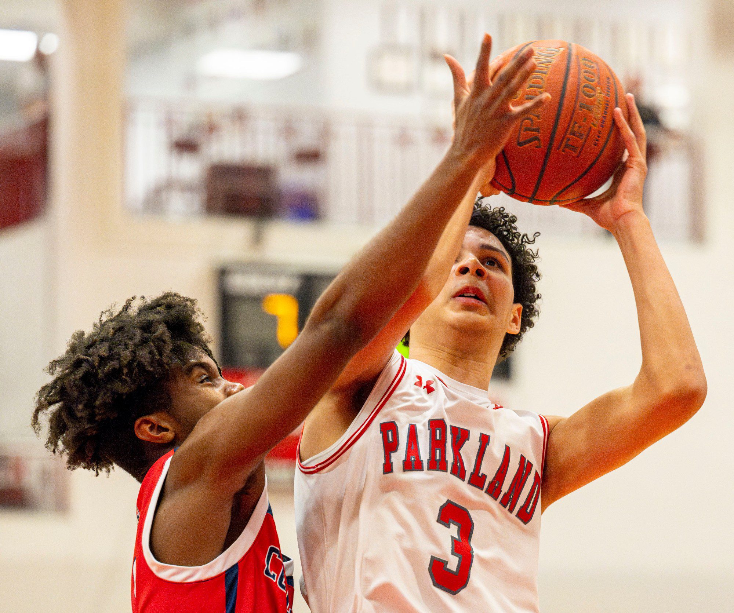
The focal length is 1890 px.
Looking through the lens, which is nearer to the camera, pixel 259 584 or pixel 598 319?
pixel 259 584

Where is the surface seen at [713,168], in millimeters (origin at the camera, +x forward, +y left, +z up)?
(18703, -3424, 1368)

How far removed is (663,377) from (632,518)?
40.2 ft

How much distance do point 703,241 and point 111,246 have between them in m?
5.80

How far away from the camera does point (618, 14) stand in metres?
21.9

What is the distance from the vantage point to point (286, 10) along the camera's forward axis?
23.6 meters

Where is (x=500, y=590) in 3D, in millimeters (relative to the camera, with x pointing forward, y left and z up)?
(4426, -313, -665)

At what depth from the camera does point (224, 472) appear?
12.7 ft

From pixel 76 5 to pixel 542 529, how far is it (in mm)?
6224

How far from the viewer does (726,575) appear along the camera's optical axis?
16531mm

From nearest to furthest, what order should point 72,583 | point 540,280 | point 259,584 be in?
1. point 259,584
2. point 540,280
3. point 72,583

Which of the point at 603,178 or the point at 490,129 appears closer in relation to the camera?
the point at 490,129

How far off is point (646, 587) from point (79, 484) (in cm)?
498

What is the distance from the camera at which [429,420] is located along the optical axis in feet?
14.9

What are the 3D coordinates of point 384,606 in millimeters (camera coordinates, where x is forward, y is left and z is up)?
(4160, -38, -660)

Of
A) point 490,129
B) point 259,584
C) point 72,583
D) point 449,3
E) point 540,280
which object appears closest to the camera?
point 490,129

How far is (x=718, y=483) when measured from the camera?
1698cm

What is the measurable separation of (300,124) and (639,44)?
4.61 m

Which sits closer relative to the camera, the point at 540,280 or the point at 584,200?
the point at 584,200

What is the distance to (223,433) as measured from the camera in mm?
3842

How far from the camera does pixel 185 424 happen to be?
4383 mm

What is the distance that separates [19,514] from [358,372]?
445 inches

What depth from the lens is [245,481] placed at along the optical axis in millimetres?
4066
